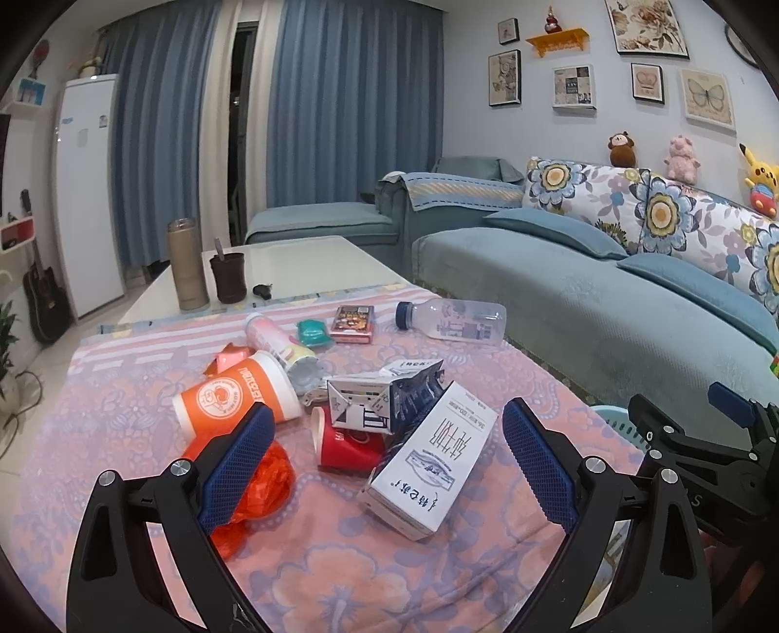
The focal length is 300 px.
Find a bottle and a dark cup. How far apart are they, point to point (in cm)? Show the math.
Bottle: at (450, 319), depth ~ 41.3 cm
Dark cup: at (228, 273), depth ~ 53.4 cm
Gap across the image ~ 41.8 cm
Depth gap = 53.4 - 41.3 = 12.1 cm
Distance = sqrt(gap across the image**2 + depth gap**2) = sqrt(41.8**2 + 12.1**2) = 43.5 cm
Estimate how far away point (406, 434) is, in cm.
21.2
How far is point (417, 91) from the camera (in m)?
2.038
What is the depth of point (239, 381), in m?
0.257
